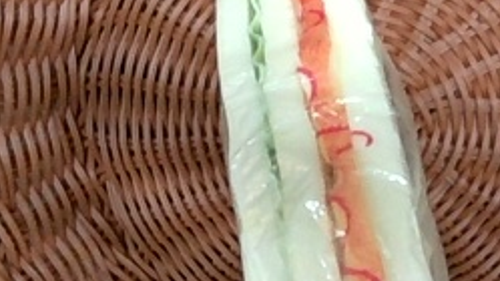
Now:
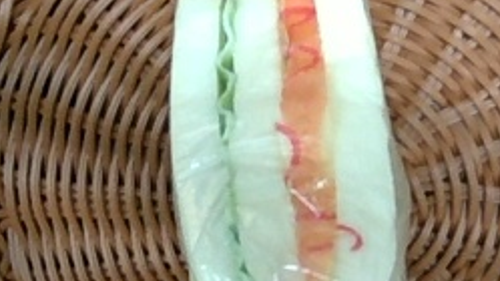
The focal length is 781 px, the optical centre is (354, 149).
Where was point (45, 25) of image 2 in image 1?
[116, 16]
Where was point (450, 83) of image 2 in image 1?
[438, 20]
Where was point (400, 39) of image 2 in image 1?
out of view
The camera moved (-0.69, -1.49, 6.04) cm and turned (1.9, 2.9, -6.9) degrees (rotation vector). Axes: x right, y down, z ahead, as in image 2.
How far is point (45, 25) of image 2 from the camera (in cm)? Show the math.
Match in image 1: (116, 16)
Lens distortion: small
Without the rotation = (116, 16) rotated by (-1.9, -2.9, 6.9) degrees = (90, 10)
Disparity in x = 90 - 45 = 45 px
Pixels from centre = 90 - 354 = -264 px
Depth = (focal length * move right - pixels from centre * move ahead) / disparity = (781 * (-0.69) - (-264) * 6.04) / 45 = (-538.89 - (-1594.56)) / 45 = 1055.67 / 45 = 23.5 cm
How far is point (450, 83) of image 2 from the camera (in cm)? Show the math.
Match in image 1: (438, 20)
Lens distortion: small
Without the rotation = (438, 20) rotated by (-1.9, -2.9, 6.9) degrees = (411, 55)
Disparity in x = 411 - 450 = -39 px
Pixels from centre = 411 - 354 = 57 px
Depth = (focal length * move right - pixels from centre * move ahead) / disparity = (781 * (-0.69) - 57 * 6.04) / (-39) = (-538.89 - 344.28) / (-39) = -883.17 / (-39) = 22.6 cm
